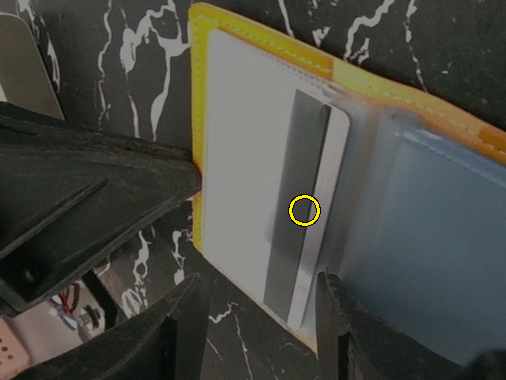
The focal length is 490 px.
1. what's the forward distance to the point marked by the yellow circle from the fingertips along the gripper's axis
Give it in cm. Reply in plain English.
The forward distance from the fingertips along the gripper's pointing direction to the point marked by the yellow circle is 1.7 cm.
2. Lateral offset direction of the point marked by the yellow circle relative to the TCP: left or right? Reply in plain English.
To grasp the point marked by the yellow circle, the jaws have to slide right.
